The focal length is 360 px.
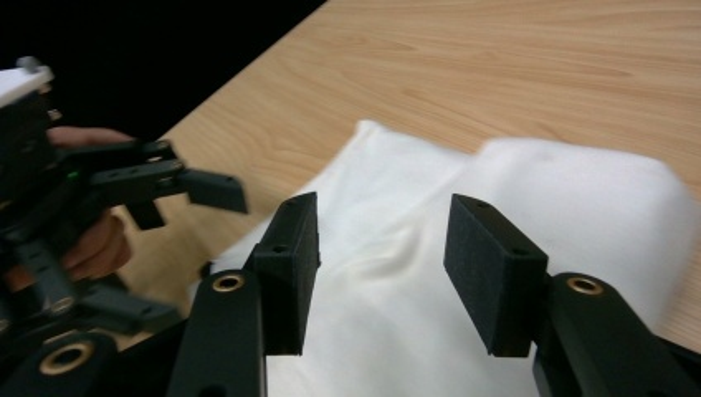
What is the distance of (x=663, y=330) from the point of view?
0.140m

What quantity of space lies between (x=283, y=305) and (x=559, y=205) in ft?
0.436

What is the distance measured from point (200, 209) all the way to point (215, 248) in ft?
0.193

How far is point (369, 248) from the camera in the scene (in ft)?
0.625

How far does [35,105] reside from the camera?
0.170 m

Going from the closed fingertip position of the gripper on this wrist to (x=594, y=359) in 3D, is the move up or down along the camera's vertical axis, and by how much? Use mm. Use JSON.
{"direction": "down", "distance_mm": 16}

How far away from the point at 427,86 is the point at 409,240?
165mm

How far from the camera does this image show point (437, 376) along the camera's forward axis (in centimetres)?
13.4

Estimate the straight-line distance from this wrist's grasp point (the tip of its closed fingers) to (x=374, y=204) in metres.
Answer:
0.105

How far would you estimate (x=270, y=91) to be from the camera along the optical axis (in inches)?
16.06

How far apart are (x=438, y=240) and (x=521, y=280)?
105 millimetres

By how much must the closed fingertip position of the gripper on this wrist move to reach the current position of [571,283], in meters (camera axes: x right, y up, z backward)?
(0.033, -0.010, 0.045)

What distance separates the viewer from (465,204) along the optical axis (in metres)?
0.094

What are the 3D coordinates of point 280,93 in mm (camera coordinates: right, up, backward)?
(-77, 115, -396)

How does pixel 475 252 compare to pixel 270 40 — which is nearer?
pixel 475 252

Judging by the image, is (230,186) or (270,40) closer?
(230,186)

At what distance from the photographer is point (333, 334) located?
0.167 meters

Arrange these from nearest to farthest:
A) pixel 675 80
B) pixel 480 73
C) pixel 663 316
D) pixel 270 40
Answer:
1. pixel 663 316
2. pixel 675 80
3. pixel 480 73
4. pixel 270 40

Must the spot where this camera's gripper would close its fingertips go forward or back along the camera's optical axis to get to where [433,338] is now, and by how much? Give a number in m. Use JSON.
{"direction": "forward", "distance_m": 0.032}

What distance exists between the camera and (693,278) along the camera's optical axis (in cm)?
14.6

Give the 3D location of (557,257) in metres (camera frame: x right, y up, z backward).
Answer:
(0.084, -0.024, -0.145)

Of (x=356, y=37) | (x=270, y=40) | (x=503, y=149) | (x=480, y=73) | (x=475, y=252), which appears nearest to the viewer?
(x=475, y=252)

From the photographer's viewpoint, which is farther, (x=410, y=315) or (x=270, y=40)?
(x=270, y=40)

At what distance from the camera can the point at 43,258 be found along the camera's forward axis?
162 mm

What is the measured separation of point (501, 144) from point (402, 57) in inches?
7.45

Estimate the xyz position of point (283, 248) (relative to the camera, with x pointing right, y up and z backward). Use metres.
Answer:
(-0.013, -0.010, -0.073)

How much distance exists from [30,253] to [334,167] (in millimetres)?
172
